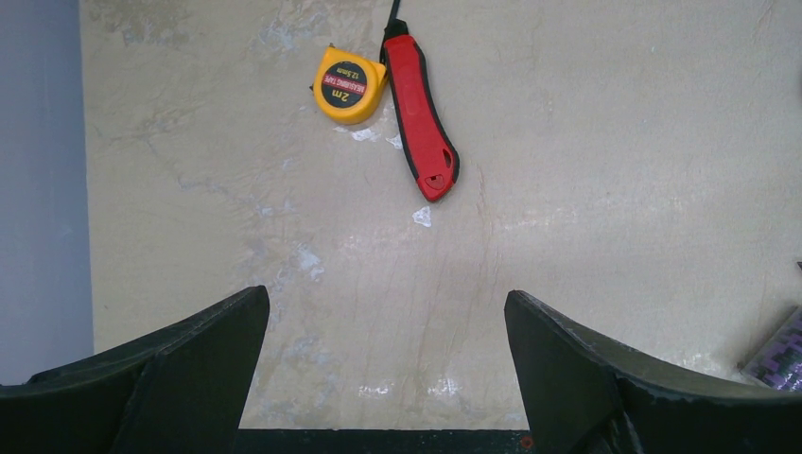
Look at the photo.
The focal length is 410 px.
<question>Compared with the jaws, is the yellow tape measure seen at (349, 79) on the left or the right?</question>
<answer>left</answer>
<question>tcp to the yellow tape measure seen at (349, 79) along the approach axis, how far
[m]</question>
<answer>0.239</answer>
